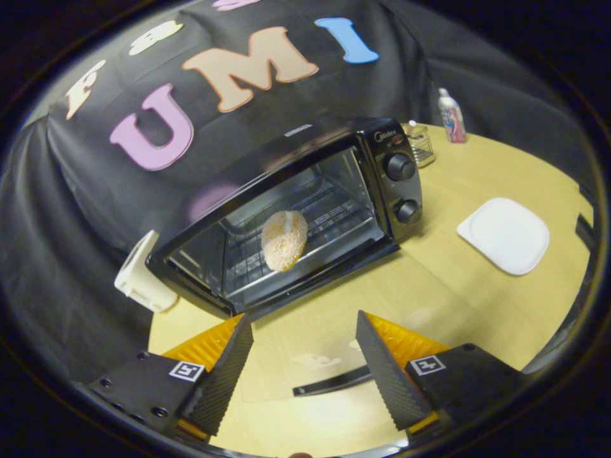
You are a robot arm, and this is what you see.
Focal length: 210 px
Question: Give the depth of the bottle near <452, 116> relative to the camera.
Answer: 34.1 centimeters.

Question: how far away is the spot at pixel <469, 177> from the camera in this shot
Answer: 32.3 centimeters.

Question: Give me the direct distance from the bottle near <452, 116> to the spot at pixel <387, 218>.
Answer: 41.3 centimeters.

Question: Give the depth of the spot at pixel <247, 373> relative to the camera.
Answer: 20.8 centimeters.

